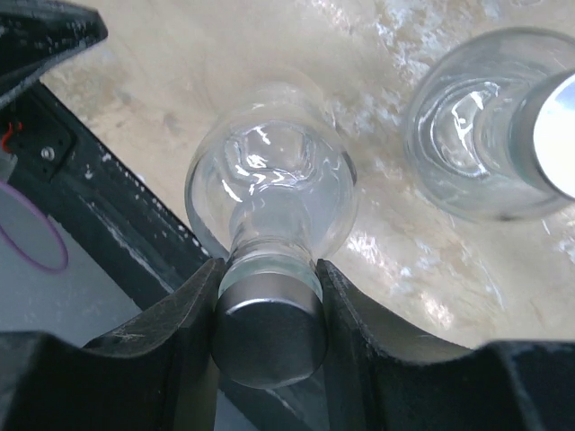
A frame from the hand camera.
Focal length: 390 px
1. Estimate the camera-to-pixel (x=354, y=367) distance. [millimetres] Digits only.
96
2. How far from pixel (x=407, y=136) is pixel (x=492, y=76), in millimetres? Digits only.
53
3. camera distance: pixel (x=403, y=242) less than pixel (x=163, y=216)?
yes
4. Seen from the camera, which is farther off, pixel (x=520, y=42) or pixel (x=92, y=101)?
pixel (x=92, y=101)
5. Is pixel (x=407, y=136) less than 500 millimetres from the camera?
yes
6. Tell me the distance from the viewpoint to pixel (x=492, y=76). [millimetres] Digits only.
172
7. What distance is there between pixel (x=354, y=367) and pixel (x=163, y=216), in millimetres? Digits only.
341
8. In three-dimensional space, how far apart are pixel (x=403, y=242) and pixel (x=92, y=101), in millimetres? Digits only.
342
